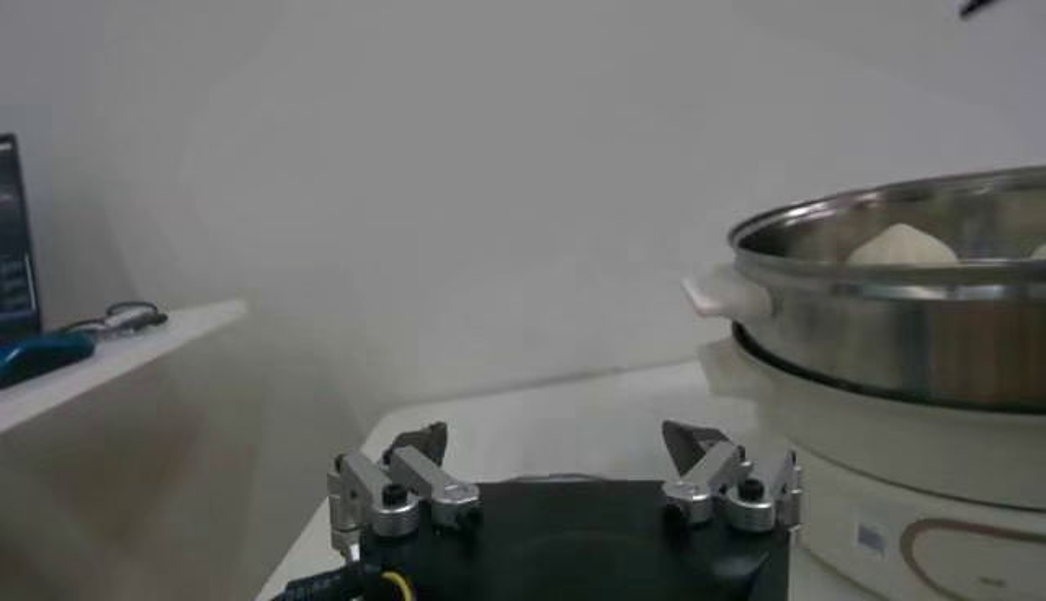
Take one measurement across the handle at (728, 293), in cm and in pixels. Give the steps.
True size: about 5.3 cm
Opposite edges: (687, 293), (768, 293)
Apparent size = 768 - 687 = 81 px
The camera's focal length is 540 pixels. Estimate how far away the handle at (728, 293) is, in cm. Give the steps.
Distance from the camera = focal length * true size / apparent size = 540 * 5.3 / 81 = 35.3 cm
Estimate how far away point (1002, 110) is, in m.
0.64
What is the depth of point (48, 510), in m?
0.88
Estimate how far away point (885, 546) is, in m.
0.29
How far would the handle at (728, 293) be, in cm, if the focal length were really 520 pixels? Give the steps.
Distance from the camera = focal length * true size / apparent size = 520 * 5.3 / 81 = 34.0 cm
